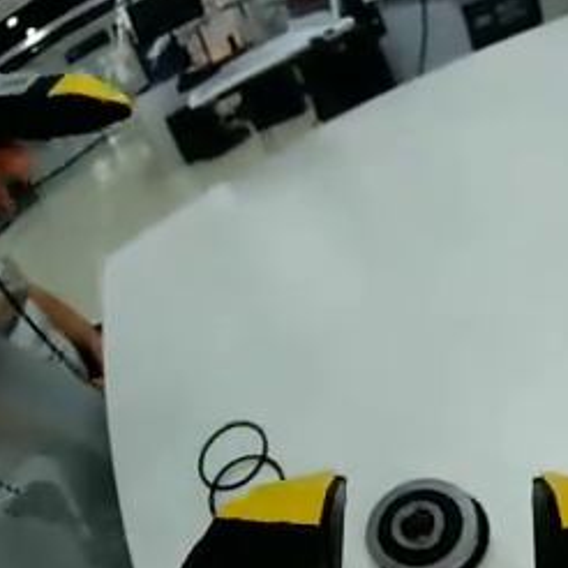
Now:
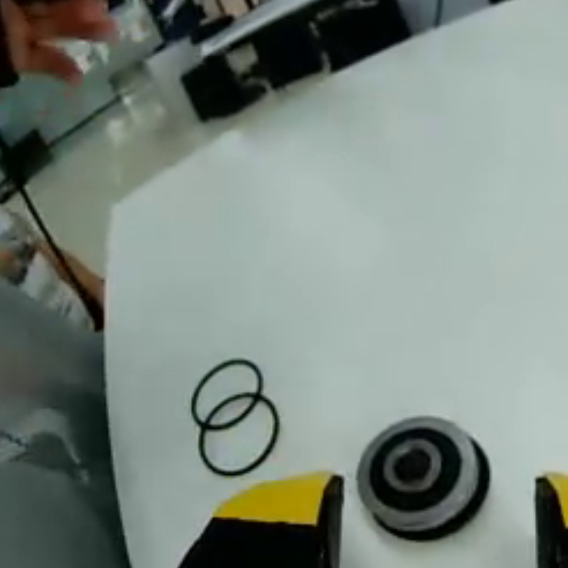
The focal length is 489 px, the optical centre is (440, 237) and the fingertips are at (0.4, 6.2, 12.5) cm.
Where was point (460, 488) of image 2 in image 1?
[463, 544]
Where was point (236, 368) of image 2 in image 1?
[240, 429]
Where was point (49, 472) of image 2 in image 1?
[51, 524]
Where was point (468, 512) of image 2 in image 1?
[471, 565]
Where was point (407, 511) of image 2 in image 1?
[414, 566]
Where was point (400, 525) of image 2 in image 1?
out of view
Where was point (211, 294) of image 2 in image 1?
[207, 347]
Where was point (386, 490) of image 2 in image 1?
[394, 547]
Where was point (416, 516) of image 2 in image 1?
out of view
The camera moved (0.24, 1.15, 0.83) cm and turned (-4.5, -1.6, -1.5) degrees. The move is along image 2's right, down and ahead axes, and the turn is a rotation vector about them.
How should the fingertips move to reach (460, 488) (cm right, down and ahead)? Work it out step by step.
Match in image 1: (463, 544)
Lens distortion: too large to triangulate
Depth by eye ≈ 13.5 cm
Right of the camera ≈ 0.6 cm
Down from the camera ≈ 7.6 cm
Offset = (right, down, depth) - fingertips = (0.6, 7.6, 13.5) - (0.4, 6.2, 12.5) = (0.2, 1.4, 1.0) cm
Is that point where the fingertips would close? maybe
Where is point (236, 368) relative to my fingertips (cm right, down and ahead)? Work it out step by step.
Match in image 1: (240, 429)
Lens distortion: too large to triangulate
Depth by eye ≈ 22.9 cm
Right of the camera ≈ -10.4 cm
Down from the camera ≈ 6.7 cm
Offset = (right, down, depth) - fingertips = (-10.4, 6.7, 22.9) - (0.4, 6.2, 12.5) = (-10.8, 0.5, 10.4) cm
Is that point where the fingertips would close? no
